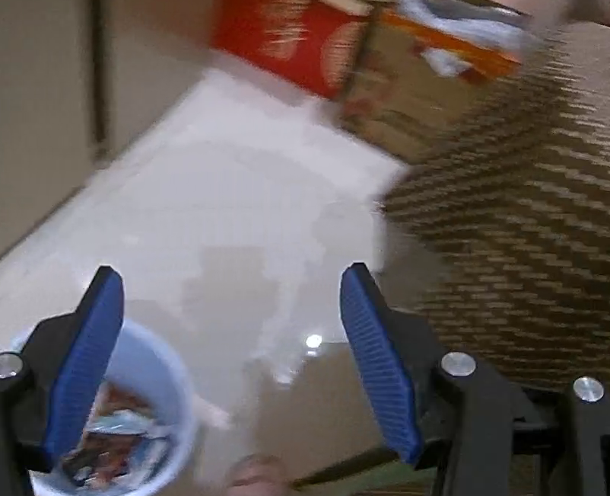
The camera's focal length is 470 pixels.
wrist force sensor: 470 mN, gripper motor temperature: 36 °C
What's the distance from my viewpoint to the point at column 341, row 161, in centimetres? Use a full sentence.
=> The range from the camera to the point at column 341, row 161 is 120.0 centimetres.
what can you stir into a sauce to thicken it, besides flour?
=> a cornstarch slurry
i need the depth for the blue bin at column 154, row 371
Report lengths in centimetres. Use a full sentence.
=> Relative to the camera, the blue bin at column 154, row 371 sits at a depth of 58.2 centimetres.
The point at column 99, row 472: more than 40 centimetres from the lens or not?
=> yes
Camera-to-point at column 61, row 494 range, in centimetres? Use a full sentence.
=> From where the picture was taken, the point at column 61, row 494 is about 40.4 centimetres away.
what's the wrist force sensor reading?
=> the wrist force sensor reads 470 mN.
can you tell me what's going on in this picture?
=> a gripper with two blue-padded fingers is held open over a shiny pale floor, with a round tub holding some wrappers at the lower left, a brown woven-looking surface on the right and some boxes at the back.
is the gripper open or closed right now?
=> it's open
